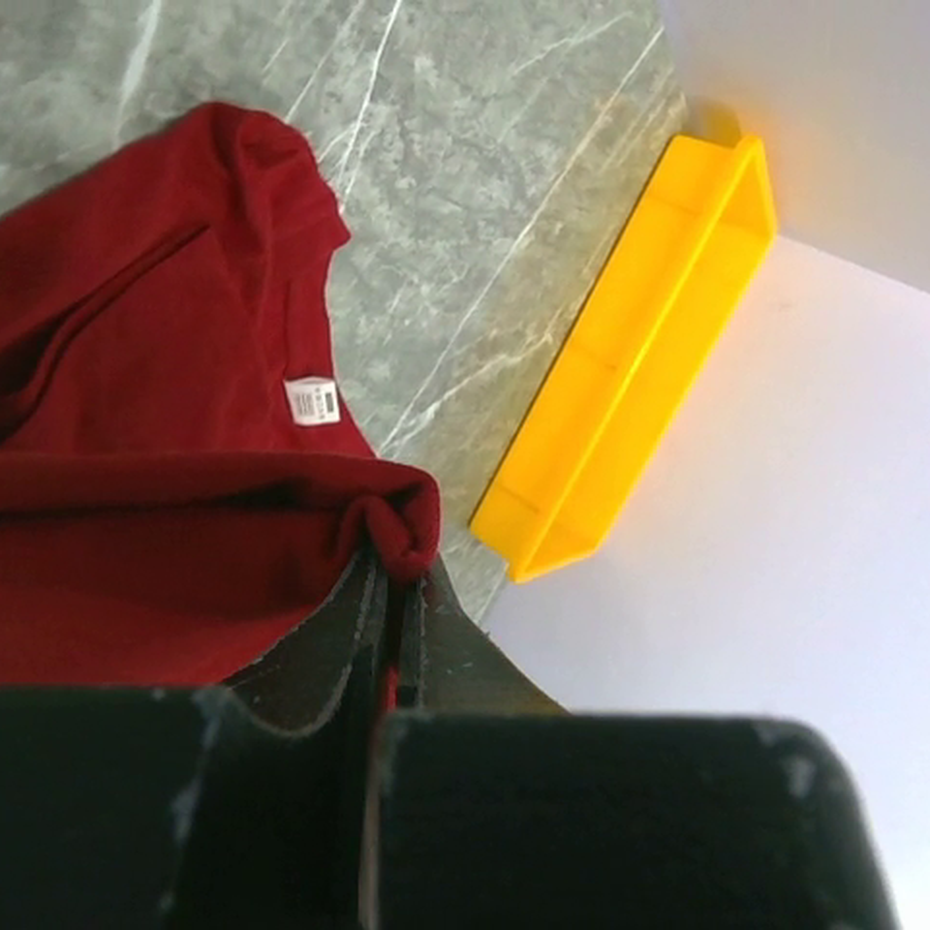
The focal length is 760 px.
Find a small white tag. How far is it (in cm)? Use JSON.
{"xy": [312, 396], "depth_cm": 33.9}
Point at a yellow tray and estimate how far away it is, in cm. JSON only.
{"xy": [692, 247], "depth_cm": 53.6}
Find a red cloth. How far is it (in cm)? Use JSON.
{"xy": [76, 489], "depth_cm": 16.7}
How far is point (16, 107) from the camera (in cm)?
19.2
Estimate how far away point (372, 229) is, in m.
0.33
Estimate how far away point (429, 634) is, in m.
0.10
